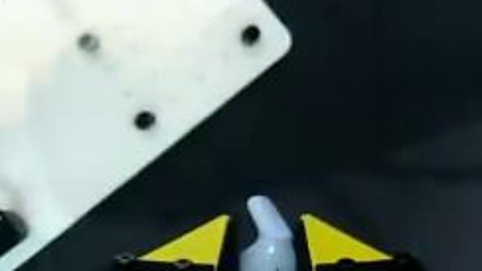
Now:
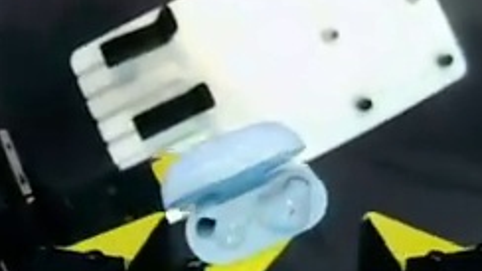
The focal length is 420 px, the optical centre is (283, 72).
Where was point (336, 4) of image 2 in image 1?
[93, 2]
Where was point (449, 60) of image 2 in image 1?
[255, 33]
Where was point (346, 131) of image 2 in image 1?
[136, 161]
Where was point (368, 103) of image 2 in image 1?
[149, 118]
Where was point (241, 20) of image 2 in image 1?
out of view
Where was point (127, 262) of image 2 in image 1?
on the gripper
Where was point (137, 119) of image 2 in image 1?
out of view
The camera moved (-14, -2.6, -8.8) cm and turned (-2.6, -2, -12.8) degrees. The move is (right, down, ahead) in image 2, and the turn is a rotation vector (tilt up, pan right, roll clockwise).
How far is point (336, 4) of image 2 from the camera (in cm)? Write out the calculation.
Same point in image 1: (93, 2)
Lens distortion: too large to triangulate
Estimated depth ~ 33.1 cm
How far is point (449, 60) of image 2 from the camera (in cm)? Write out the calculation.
Same point in image 1: (255, 33)
Lens distortion: too large to triangulate
Estimated depth ~ 33.3 cm
